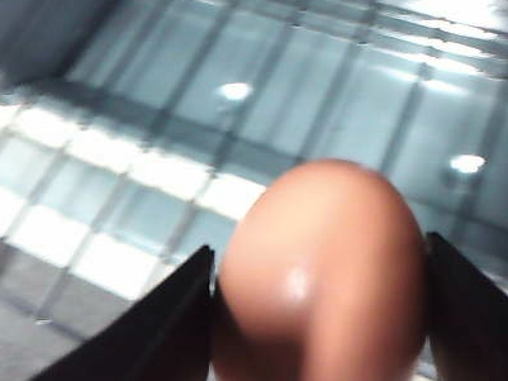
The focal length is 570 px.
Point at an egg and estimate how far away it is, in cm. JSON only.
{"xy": [319, 313], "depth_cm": 9.4}
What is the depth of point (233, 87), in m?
0.24
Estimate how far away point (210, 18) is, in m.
0.27
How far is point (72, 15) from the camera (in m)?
0.25
